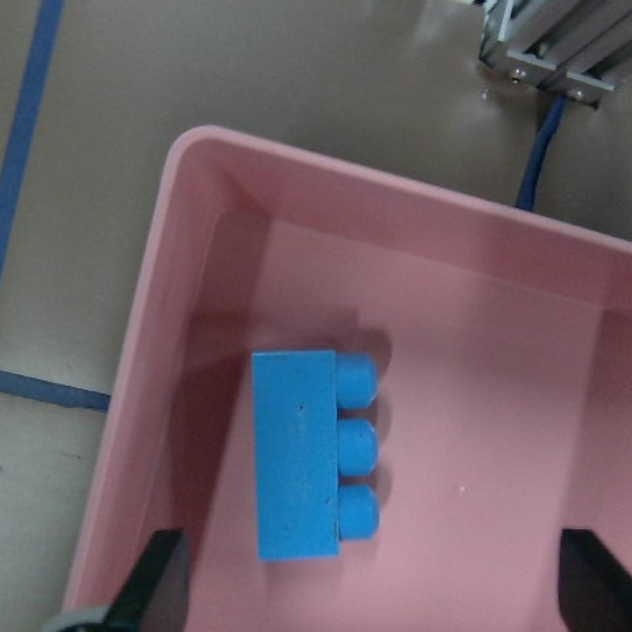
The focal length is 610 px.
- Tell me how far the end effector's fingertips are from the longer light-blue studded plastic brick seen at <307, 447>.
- Roughly 12.5 centimetres.
